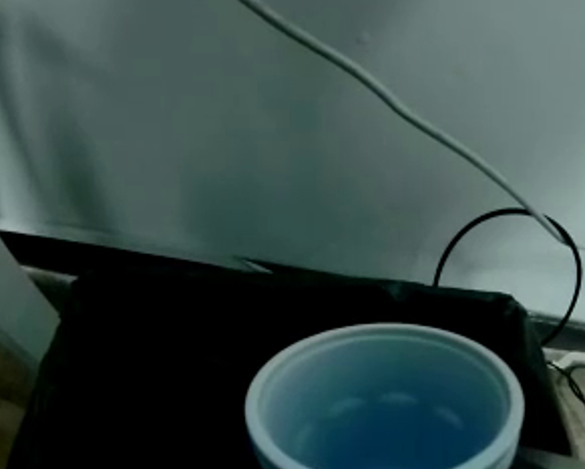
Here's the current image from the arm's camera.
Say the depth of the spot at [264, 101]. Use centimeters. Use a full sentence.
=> Along the camera's viewing axis, the spot at [264, 101] is 26.9 centimeters out.
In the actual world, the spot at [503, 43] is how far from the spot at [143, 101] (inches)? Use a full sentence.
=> The real-world distance between the spot at [503, 43] and the spot at [143, 101] is approximately 12.1 inches.
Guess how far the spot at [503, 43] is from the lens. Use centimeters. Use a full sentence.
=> Along the camera's viewing axis, the spot at [503, 43] is 18.3 centimeters out.
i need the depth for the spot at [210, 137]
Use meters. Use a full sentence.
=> The spot at [210, 137] sits 0.304 meters from the camera.
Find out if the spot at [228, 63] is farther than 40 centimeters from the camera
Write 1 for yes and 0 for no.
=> 0
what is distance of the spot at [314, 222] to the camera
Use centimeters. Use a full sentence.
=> From the lens, the spot at [314, 222] is about 34.9 centimeters away.
